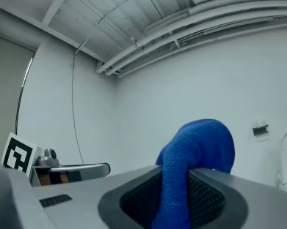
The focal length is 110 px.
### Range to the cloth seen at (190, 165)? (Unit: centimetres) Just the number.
9.1

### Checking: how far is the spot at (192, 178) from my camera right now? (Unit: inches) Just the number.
3.2

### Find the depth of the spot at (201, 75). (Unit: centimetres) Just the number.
130.9

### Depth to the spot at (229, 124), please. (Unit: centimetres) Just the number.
104.1

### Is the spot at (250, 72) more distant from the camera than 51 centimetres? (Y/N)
Y

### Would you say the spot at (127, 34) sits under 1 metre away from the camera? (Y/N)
N

